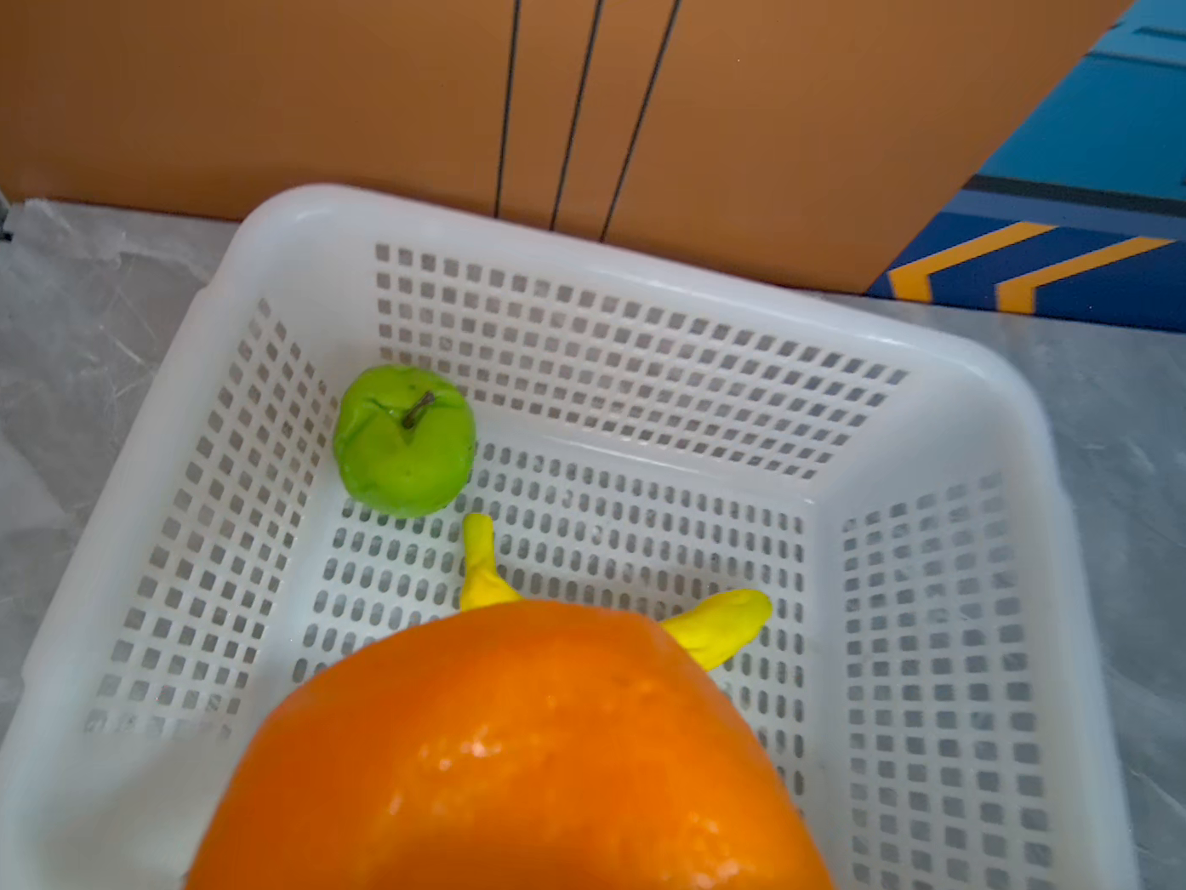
For my lab report, what is the width of the apple? In mm, please. Tell me briefly. Best guess: 63 mm.
What is the depth value of the basket? In mm, please. Tell me briefly. Approximately 247 mm.
